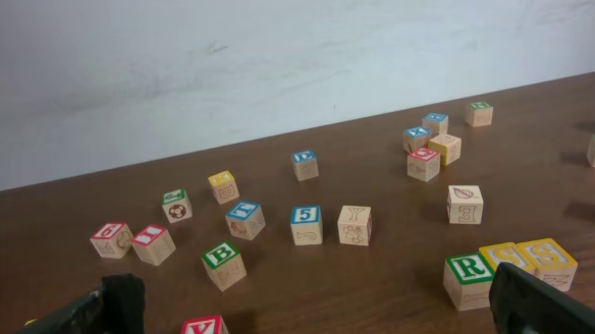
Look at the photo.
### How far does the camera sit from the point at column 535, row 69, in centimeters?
around 62.8 centimeters

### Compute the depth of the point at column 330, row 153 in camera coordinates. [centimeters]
around 52.8 centimeters

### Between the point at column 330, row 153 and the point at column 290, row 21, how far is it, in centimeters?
around 22.3 centimeters

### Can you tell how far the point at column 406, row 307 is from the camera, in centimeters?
around 26.9 centimeters

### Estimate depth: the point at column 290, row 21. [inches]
around 21.2 inches

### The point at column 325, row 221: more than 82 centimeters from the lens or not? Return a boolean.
false

